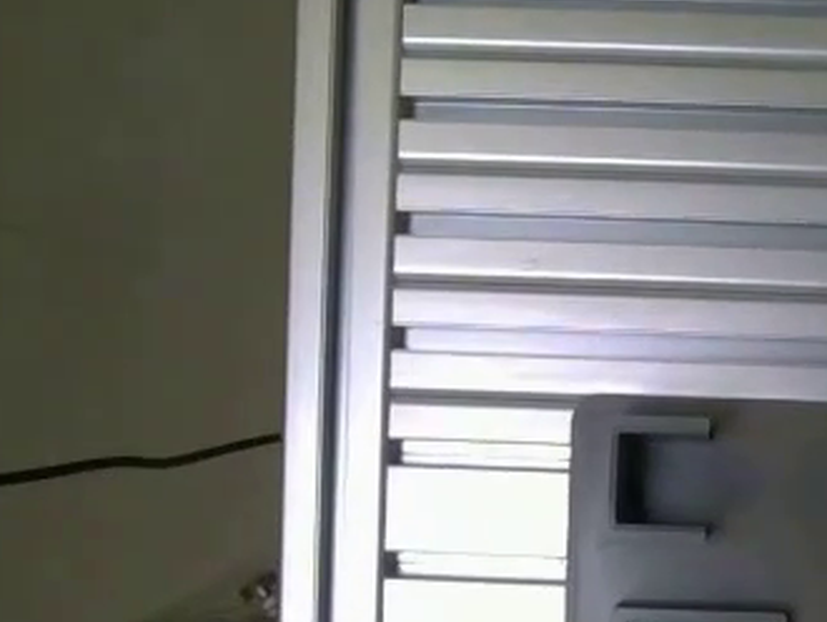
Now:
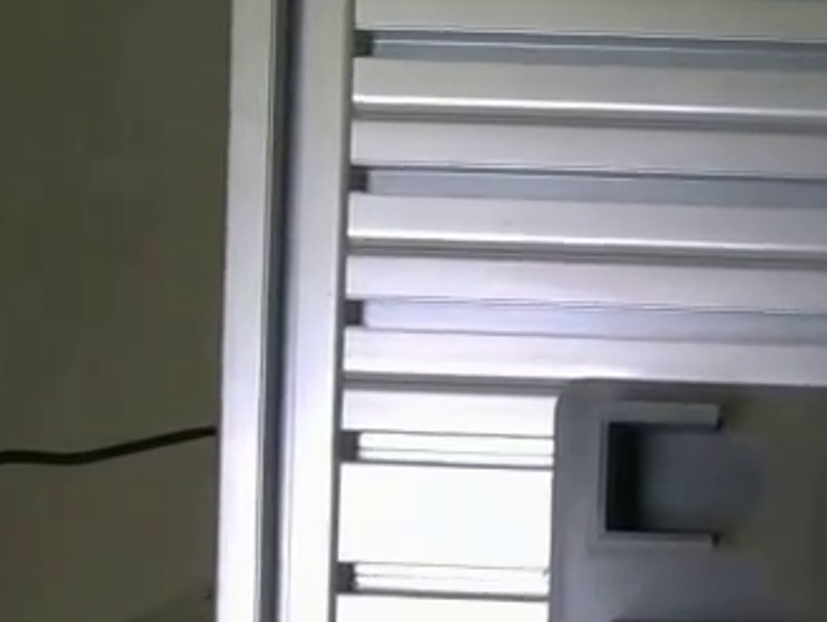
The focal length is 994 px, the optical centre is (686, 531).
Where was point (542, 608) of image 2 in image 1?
[560, 590]
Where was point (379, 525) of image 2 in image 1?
[420, 519]
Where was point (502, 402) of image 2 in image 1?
[526, 414]
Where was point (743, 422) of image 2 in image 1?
[731, 432]
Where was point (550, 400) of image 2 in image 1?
[567, 412]
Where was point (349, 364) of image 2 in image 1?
[395, 382]
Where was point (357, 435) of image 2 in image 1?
[400, 442]
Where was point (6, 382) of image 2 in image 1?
[35, 388]
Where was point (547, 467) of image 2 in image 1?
[564, 470]
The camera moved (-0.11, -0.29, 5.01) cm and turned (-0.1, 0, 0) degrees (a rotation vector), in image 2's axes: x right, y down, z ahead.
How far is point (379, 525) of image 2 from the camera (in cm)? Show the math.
Match in image 1: (420, 519)
Lens distortion: small
Without the rotation = (420, 519) rotated by (0.1, 0, 0) degrees = (420, 517)
Disparity in x = 420 - 379 = 41 px
Pixels from centre = 420 - 686 = -266 px
Depth = (focal length * move right - pixels from centre * move ahead) / disparity = (994 * (-0.11) - (-266) * 5.01) / 41 = (-109.34 - (-1332.66)) / 41 = 1223.32 / 41 = 29.8 cm
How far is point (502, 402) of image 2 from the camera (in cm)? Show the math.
Match in image 1: (526, 414)
Lens distortion: small
Without the rotation = (526, 414) rotated by (0.1, 0, 0) degrees = (526, 412)
Disparity in x = 526 - 502 = 24 px
Pixels from centre = 526 - 686 = -160 px
Depth = (focal length * move right - pixels from centre * move ahead) / disparity = (994 * (-0.11) - (-160) * 5.01) / 24 = (-109.34 - (-801.6)) / 24 = 692.26 / 24 = 28.8 cm
